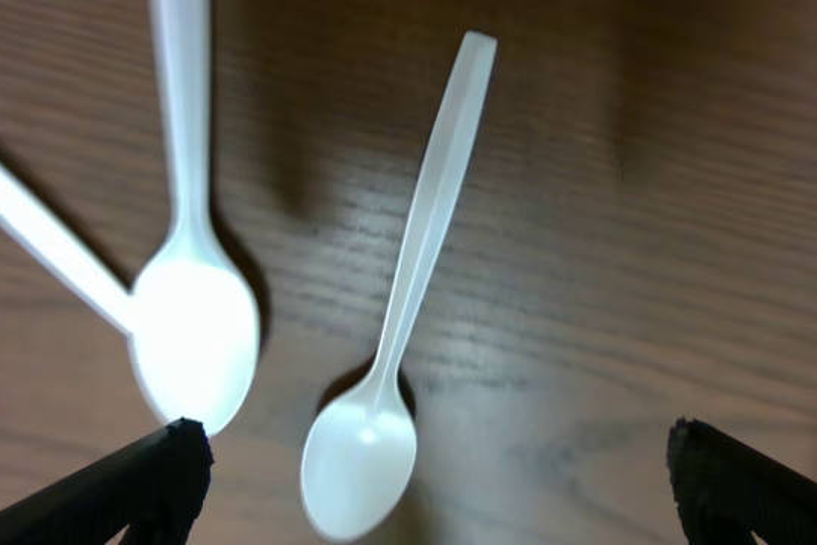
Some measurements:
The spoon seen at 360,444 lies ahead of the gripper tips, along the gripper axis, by 0.050 metres.
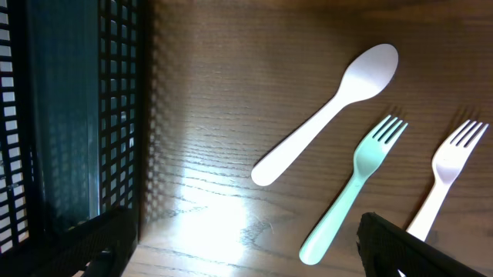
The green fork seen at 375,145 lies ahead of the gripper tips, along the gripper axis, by 0.122 metres.
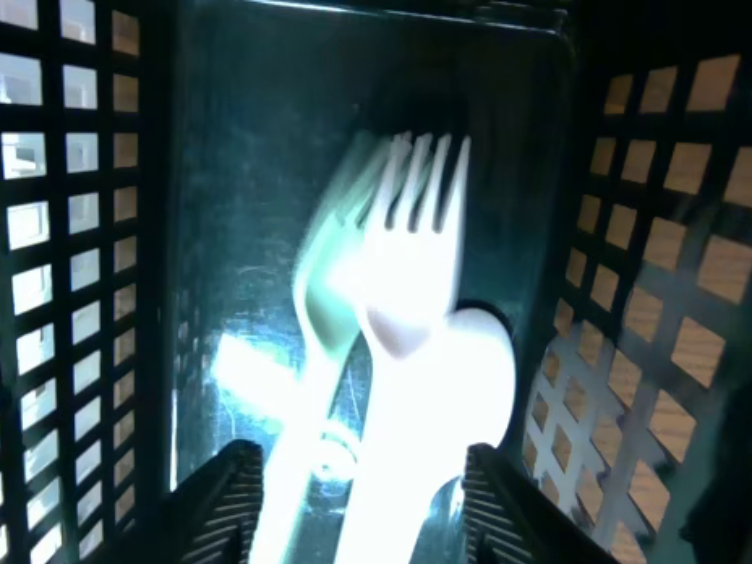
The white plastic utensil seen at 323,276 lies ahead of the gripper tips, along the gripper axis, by 0.052 metres.
